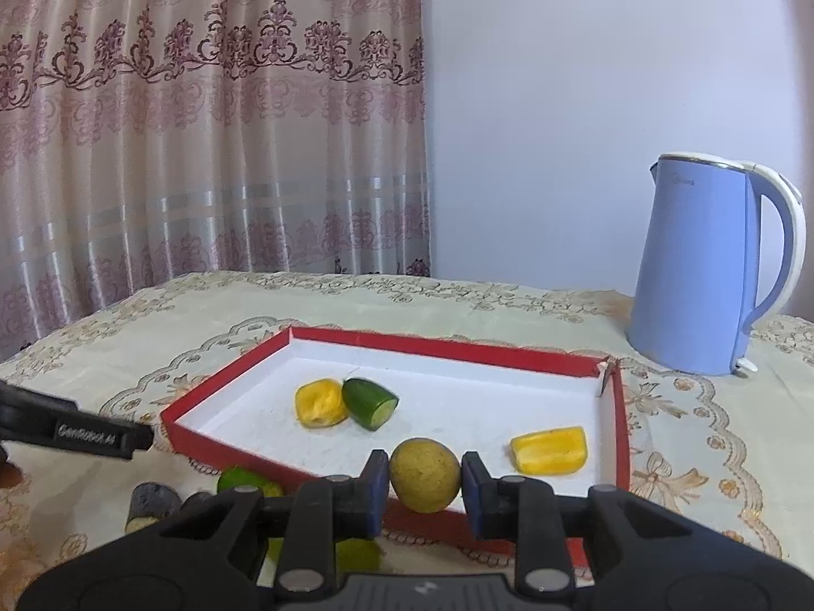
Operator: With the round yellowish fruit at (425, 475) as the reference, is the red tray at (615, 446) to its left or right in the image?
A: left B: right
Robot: B
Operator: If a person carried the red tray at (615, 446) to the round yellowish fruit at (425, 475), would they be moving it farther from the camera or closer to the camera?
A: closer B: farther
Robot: A
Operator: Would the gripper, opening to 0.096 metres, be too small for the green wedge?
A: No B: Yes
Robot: A
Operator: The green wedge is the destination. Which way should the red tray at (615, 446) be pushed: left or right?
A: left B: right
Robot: A
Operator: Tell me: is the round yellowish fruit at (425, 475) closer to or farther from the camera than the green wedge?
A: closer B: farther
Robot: A
